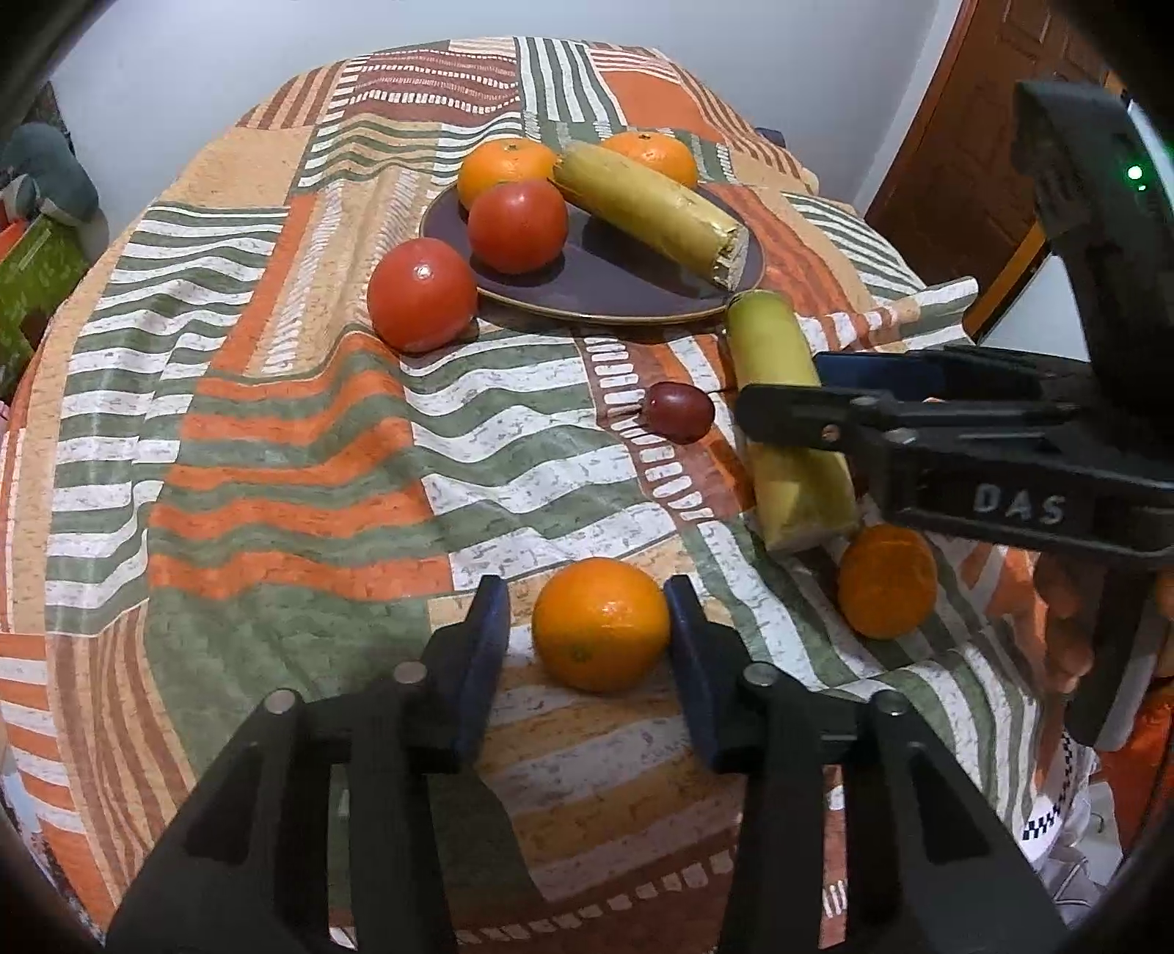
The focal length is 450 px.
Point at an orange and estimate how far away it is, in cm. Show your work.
Pixel: (601, 614)
Opposite edges: (532, 625), (669, 625)
Size in pixels = 669 - 532 = 137 px
Real size ≈ 3.2 cm
Depth = focal length * real size / size in pixels = 450 * 3.2 / 137 = 10.5 cm
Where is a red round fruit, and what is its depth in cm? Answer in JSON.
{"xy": [422, 293], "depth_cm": 15.2}
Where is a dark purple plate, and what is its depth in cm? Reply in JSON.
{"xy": [605, 276], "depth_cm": 21.3}
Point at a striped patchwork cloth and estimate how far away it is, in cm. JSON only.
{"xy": [242, 501], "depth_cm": 12.3}
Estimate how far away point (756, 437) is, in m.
0.136
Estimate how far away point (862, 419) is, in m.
0.098
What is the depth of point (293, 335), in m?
0.180
